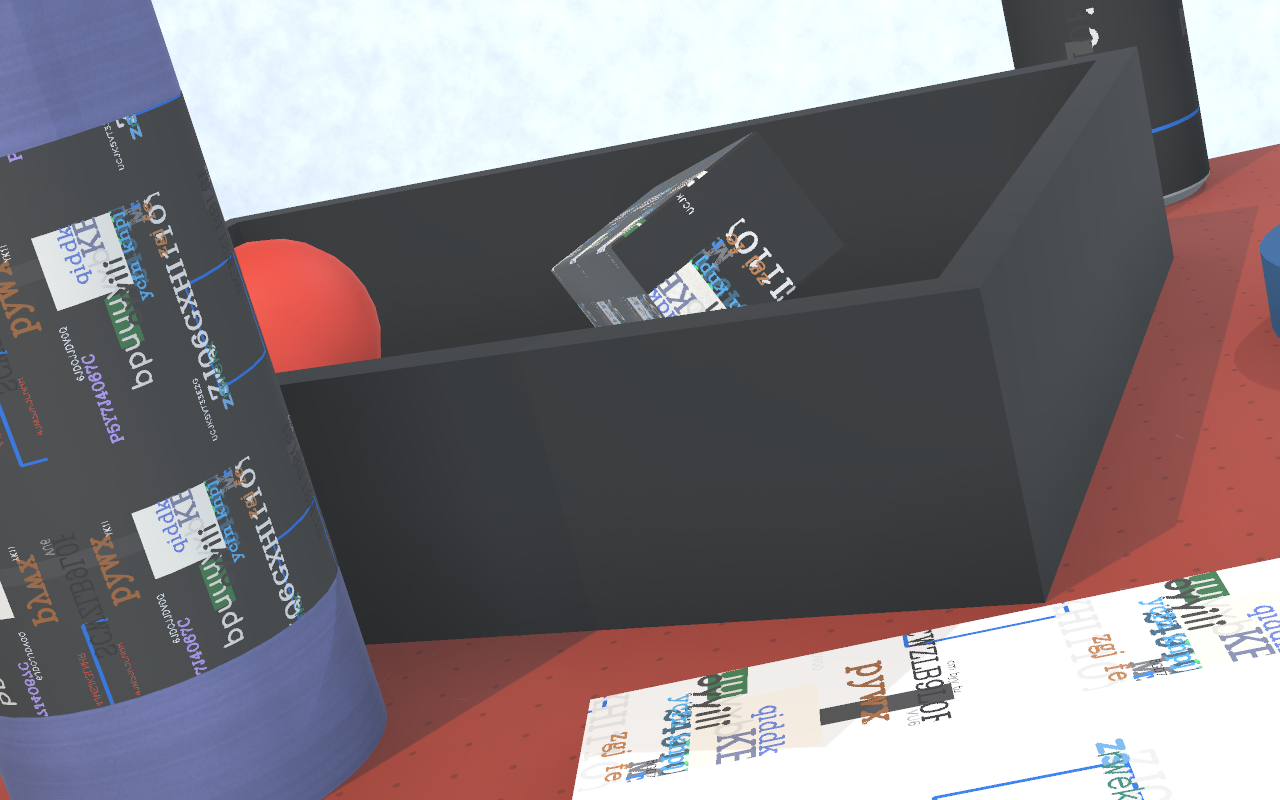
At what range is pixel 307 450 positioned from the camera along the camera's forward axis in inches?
18.38

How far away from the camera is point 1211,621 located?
353mm

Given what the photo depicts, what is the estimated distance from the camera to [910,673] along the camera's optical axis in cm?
36.5

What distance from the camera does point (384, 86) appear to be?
3352mm

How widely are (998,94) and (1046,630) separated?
29.5 cm

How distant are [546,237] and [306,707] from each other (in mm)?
330

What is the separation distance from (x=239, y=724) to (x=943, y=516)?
162 mm

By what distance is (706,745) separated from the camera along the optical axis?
1.174 ft

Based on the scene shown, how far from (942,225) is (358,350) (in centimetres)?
21.4

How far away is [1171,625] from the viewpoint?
356 mm

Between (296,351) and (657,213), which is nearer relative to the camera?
(657,213)

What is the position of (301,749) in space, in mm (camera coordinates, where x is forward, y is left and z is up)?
(401, 75, -78)

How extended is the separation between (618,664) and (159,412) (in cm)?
12.6

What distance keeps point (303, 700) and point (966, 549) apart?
0.499ft

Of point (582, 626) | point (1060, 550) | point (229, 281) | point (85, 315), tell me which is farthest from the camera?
point (582, 626)

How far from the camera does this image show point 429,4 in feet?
10.830

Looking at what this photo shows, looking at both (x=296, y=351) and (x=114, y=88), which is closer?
(x=114, y=88)

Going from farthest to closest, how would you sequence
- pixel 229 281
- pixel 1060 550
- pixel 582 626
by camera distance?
pixel 582 626 > pixel 1060 550 > pixel 229 281

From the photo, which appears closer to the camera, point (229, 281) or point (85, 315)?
point (85, 315)

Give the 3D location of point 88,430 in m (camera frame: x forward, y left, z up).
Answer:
(0.367, 0.112, -0.006)

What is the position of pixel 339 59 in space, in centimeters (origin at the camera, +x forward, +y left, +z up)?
(334.0, 55.5, 62.9)

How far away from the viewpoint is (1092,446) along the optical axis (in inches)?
18.51

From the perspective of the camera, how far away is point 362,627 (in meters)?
0.482
